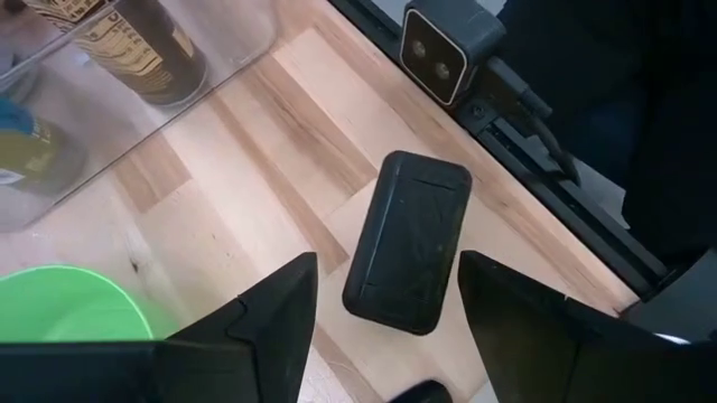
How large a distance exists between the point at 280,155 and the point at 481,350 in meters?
0.163

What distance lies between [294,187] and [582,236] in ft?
0.523

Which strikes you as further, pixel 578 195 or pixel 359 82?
pixel 359 82

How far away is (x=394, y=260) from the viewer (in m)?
0.115

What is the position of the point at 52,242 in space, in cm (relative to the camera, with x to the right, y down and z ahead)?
(-18.6, 2.3, 21.6)

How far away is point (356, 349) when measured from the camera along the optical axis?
18.5cm

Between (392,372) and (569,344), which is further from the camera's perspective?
(392,372)

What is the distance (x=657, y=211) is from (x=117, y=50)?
0.961ft

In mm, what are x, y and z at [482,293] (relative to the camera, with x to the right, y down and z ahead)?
(30, 22, 91)

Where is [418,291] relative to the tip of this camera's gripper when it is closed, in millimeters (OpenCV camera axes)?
(8, 8, 3)

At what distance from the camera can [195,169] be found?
22.1 centimetres

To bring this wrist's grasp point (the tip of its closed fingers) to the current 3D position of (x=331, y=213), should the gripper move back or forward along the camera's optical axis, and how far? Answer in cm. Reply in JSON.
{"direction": "forward", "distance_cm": 9.6}

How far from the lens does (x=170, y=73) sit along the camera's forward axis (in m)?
0.209

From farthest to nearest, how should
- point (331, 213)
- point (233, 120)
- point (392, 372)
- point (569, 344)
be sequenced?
point (233, 120), point (331, 213), point (392, 372), point (569, 344)

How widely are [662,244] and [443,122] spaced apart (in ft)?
0.433

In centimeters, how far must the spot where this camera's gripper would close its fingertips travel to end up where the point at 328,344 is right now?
9.8

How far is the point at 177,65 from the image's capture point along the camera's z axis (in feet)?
0.689

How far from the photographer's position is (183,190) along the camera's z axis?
21.8cm

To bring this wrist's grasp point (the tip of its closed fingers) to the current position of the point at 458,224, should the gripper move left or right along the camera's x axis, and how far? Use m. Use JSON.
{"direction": "right", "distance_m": 0.022}

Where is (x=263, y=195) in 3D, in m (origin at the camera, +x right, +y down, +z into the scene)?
(-0.057, -0.006, 0.213)

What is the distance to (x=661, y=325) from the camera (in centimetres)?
16.8

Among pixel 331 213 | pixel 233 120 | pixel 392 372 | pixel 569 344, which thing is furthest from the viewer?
pixel 233 120

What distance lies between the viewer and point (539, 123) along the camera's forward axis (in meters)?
0.177

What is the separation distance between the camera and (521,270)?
0.188 metres

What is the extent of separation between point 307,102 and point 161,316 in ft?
0.477

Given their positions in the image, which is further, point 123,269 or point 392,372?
point 123,269
